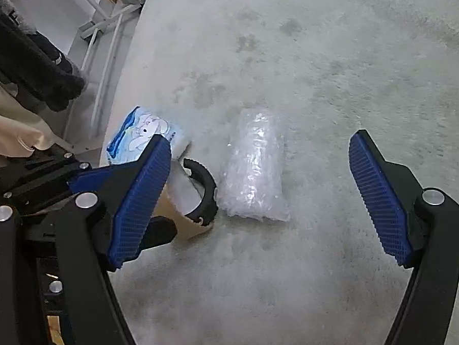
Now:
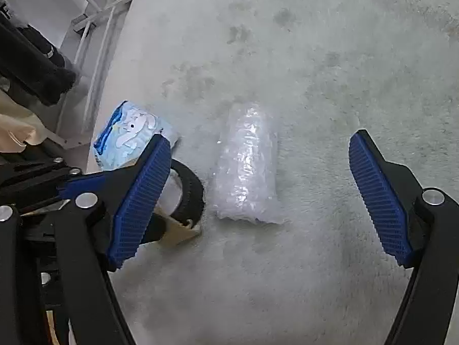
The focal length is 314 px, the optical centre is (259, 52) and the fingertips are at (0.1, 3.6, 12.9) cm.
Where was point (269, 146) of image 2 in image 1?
[276, 148]
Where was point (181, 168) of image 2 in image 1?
[197, 168]
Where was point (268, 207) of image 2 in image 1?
[274, 205]
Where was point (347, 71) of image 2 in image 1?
[350, 78]
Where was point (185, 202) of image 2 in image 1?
[205, 200]
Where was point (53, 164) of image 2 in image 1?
[63, 160]
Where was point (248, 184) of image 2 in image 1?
[256, 183]
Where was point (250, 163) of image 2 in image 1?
[258, 164]
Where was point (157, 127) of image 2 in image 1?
[169, 131]
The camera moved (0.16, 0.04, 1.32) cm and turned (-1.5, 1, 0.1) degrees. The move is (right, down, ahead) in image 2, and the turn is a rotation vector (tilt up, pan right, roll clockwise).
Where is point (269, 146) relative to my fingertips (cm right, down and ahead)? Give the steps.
In image 1: (276, 148)
Lens distortion: small
With the camera's turn undone = (276, 148) rotated by (1.5, -1, -0.1) degrees = (271, 139)
Parallax in y = 139 - 146 = -7 px, too small to triangulate
Estimated depth ≈ 16.5 cm
Right of the camera ≈ 0.6 cm
Down from the camera ≈ 5.1 cm
Offset = (right, down, depth) - fingertips = (0.6, 5.1, 16.5) - (0.1, 3.6, 12.9) = (0.5, 1.5, 3.6) cm
Between the fingers? no
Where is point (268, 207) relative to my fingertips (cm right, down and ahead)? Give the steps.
In image 1: (274, 205)
Lens distortion: large, but it mostly cancels out here
With the camera's turn undone = (274, 205) rotated by (1.5, -1, -0.1) degrees = (269, 195)
Parallax in y = 195 - 207 = -12 px
Pixels from centre = 195 - 52 = 143 px
Depth = (focal length * move down - pixels from centre * move ahead) / parallax = (314 * 0.04 - 143 * 1.32) / (-12) = (12.56 - 188.76) / (-12) = -176.2 / (-12) = 14.7 cm
Right of the camera ≈ 0.5 cm
Down from the camera ≈ 7.9 cm
Offset = (right, down, depth) - fingertips = (0.5, 7.9, 14.7) - (0.1, 3.6, 12.9) = (0.4, 4.3, 1.8) cm
Between the fingers? no
